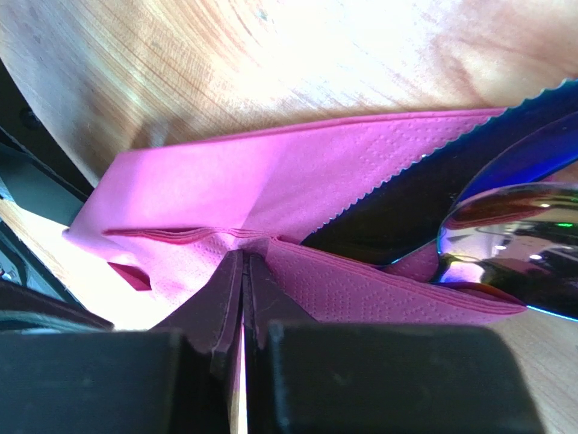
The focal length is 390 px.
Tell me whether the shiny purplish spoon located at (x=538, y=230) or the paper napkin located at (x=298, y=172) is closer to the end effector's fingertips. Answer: paper napkin
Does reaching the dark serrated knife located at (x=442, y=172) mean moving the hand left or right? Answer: right
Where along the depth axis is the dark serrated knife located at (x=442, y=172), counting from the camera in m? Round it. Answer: 0.09
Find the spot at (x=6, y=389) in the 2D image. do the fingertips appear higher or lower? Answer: higher
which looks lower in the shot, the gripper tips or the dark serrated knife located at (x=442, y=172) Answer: the gripper tips
